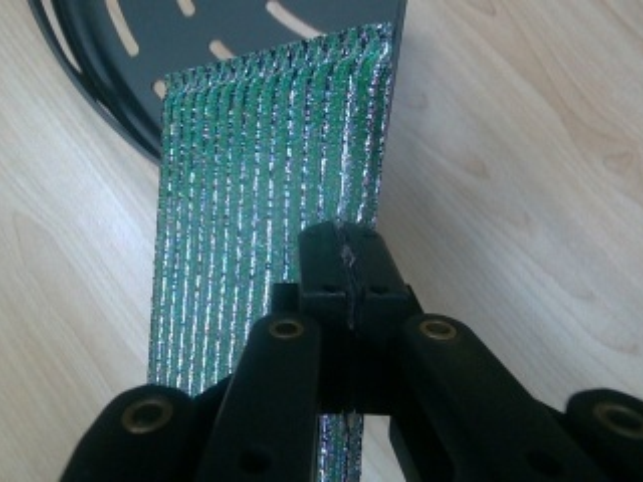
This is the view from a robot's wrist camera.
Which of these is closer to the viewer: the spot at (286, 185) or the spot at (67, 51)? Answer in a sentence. I'd say the spot at (286, 185).
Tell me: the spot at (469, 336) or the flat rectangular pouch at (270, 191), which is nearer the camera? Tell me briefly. The spot at (469, 336).
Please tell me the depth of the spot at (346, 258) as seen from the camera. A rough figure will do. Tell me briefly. Looks like 10 cm.
